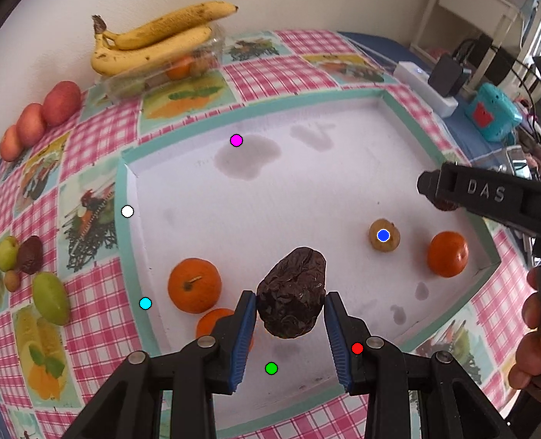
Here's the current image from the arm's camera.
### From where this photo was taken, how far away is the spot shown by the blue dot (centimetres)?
16.2 cm

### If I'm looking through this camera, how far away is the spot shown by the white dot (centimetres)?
17.2 cm

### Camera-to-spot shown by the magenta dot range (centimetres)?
22.1 cm

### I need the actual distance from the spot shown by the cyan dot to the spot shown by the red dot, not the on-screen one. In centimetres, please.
14.3 cm

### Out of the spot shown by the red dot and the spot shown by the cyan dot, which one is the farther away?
The spot shown by the cyan dot

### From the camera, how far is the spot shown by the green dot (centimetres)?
14.0 cm

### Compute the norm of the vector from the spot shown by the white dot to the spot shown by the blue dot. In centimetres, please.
20.5 cm

